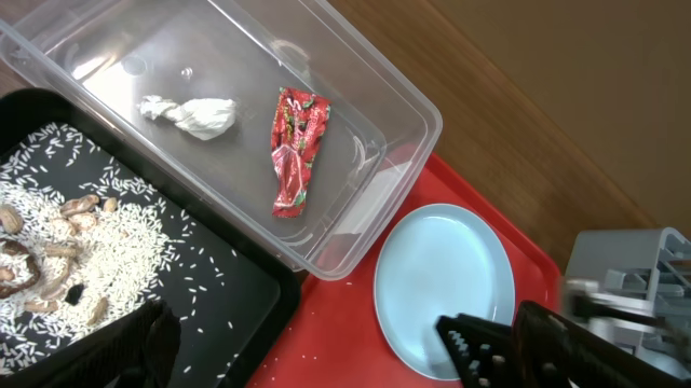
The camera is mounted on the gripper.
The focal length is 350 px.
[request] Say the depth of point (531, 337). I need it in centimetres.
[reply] 8.6 cm
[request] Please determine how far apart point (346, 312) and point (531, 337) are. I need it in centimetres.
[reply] 27.9 cm
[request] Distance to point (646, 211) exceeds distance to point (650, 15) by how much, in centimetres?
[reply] 11.3 cm
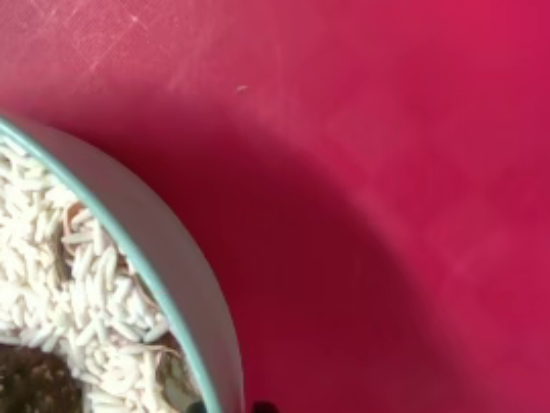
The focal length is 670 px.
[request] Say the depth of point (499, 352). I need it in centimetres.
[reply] 11.7 cm
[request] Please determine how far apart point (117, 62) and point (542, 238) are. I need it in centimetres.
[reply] 8.1 cm
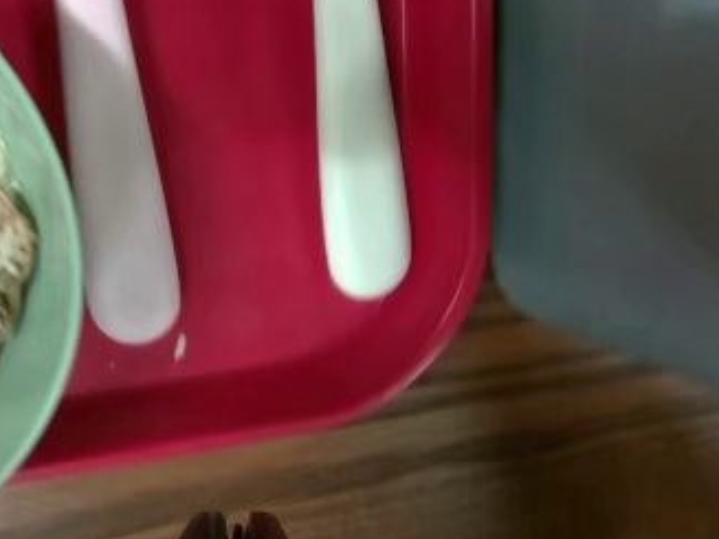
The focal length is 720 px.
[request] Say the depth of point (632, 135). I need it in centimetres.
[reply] 14.8 cm
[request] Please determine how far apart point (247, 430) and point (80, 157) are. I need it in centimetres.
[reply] 7.5 cm
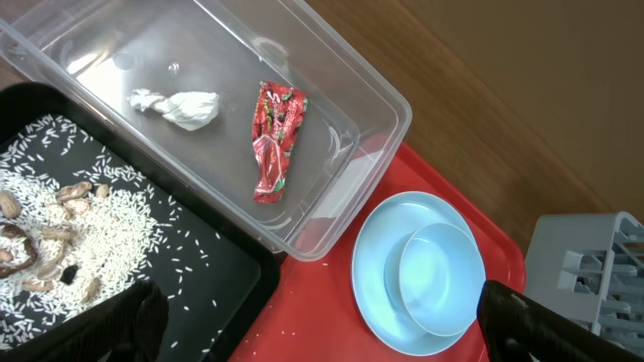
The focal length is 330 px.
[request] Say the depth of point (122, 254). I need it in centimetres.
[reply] 28.6 cm
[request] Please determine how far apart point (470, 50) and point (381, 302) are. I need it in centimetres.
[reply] 41.0 cm
